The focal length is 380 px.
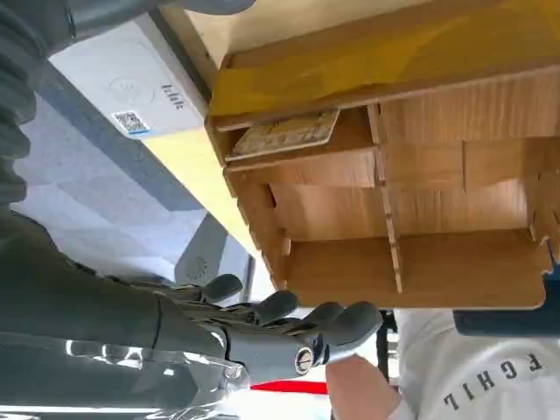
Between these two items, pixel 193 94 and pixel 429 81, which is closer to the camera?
pixel 429 81

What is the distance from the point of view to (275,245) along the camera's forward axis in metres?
0.321

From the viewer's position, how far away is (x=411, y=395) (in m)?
0.817

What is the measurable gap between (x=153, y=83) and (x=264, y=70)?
3.09 inches

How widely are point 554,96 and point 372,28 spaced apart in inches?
4.15

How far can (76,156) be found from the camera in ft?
5.642

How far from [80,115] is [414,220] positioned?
1505mm

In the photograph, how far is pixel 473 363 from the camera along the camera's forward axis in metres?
0.765

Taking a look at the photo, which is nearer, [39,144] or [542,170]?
[542,170]

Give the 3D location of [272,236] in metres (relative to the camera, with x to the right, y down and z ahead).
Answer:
(-0.006, 0.022, 0.318)

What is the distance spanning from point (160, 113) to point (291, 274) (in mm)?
168

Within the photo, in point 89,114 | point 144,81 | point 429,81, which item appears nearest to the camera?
point 429,81

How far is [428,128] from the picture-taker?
22.6cm

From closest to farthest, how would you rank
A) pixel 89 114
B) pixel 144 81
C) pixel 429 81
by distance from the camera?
pixel 429 81 < pixel 144 81 < pixel 89 114

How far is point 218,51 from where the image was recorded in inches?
10.58

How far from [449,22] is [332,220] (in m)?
0.165

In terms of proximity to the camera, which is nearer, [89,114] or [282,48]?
[282,48]

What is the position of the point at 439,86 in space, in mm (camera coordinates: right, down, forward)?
(79, -62, 188)

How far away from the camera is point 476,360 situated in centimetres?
76.5

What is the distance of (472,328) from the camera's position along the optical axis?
402 millimetres

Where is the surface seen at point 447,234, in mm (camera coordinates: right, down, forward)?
(132, 20, 297)

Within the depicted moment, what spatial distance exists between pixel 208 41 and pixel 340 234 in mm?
182

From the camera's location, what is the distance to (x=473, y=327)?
40.2 cm
